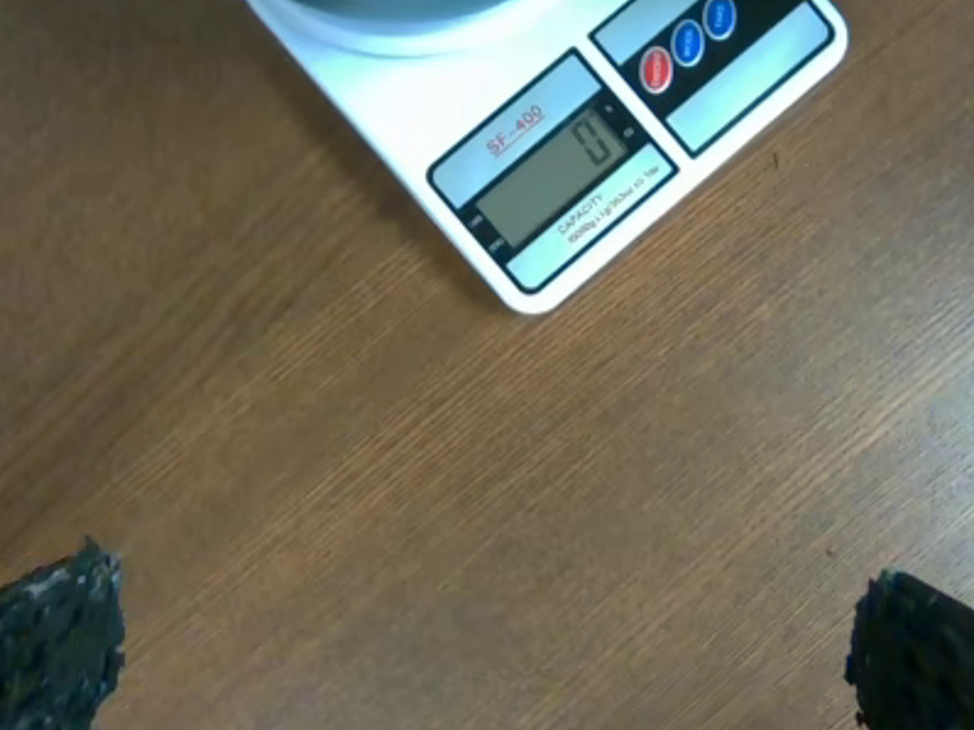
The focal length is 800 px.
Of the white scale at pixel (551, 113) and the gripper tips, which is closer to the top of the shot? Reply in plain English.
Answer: The white scale at pixel (551, 113) is nearer the top of the shot than the gripper tips.
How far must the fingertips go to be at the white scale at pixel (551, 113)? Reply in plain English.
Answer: The gap between the jaw tips and the white scale at pixel (551, 113) is about 20.5 centimeters.
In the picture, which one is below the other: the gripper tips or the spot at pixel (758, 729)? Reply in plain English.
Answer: The spot at pixel (758, 729) appears below the gripper tips in the picture.
